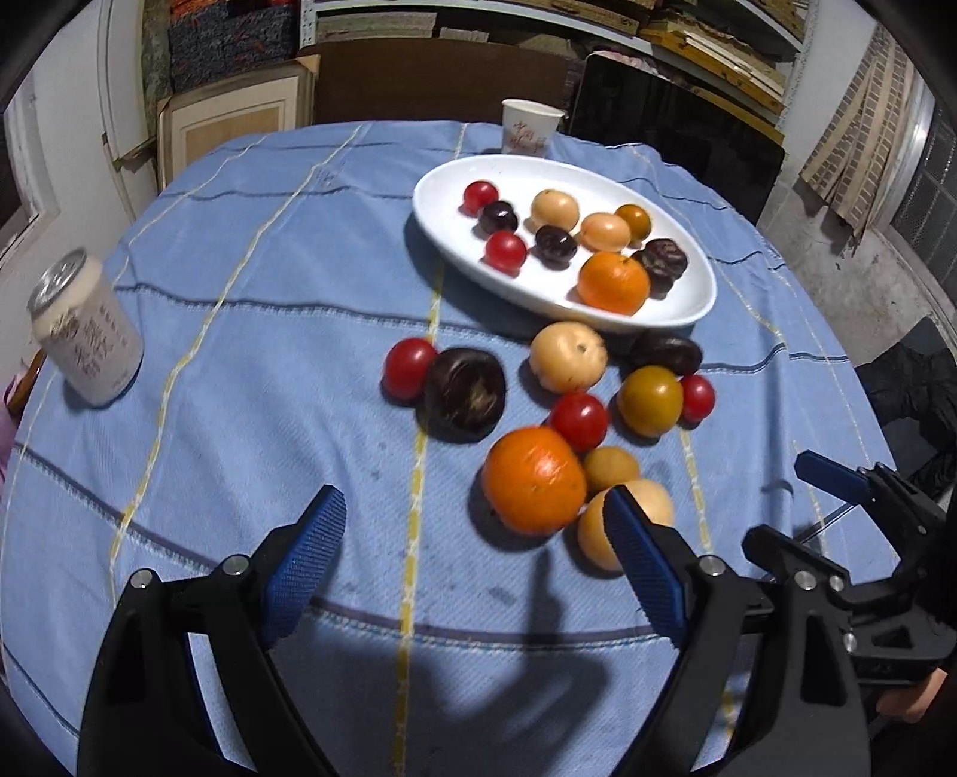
Give me the width of the orange at (533,476), please. Measure in m.
0.038

Give me the width of the dark fruit at (466,379), please. Measure in m.
0.039

Estimate the distance from the camera to the white plate at (593,198). Measure in m.
0.336

